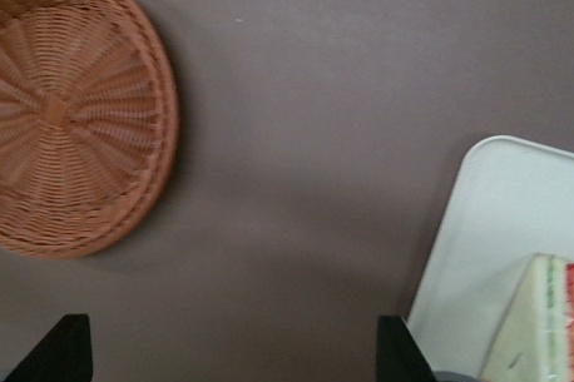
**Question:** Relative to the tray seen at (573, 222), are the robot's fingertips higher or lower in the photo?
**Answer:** lower

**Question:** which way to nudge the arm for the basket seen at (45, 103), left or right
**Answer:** left

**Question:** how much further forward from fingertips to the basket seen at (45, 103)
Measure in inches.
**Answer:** about 14.3 inches

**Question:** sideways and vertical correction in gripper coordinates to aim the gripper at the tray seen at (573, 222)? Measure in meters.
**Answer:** 0.289 meters right and 0.045 meters down

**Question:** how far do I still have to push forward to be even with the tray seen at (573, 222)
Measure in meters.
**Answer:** about 0.276 meters

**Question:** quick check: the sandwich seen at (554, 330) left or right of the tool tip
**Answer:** right

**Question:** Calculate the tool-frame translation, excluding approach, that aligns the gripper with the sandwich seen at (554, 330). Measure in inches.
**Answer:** 9.9 inches right and 4.9 inches down

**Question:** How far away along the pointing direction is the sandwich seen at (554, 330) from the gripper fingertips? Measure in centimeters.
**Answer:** about 22.6 centimeters

